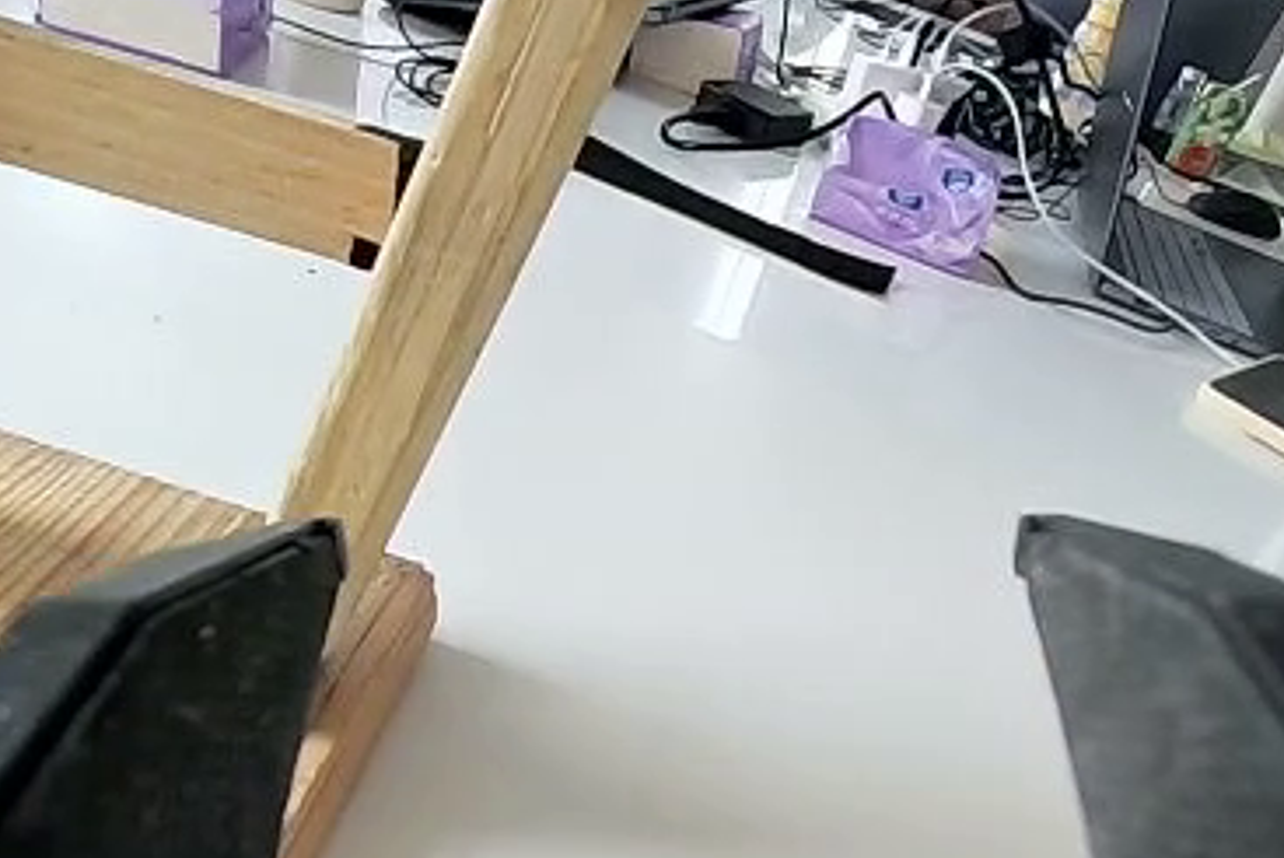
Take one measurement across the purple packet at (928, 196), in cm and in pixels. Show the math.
Real span ≈ 10.8 cm
Edge pixels: (836, 160), (992, 222)
Span in pixels = √((992 − 836)² + (222 − 160)²) = 168 px
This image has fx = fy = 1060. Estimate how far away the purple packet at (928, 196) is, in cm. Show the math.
Depth = focal length × real span / span in pixels = 1060 × 10.8 / 168 = 68.1 cm
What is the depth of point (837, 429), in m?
0.463
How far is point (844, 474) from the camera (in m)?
0.432
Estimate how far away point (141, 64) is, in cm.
17.3
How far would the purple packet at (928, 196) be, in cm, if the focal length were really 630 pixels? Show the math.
Depth = focal length × real span / span in pixels = 630 × 10.8 / 168 = 40.5 cm
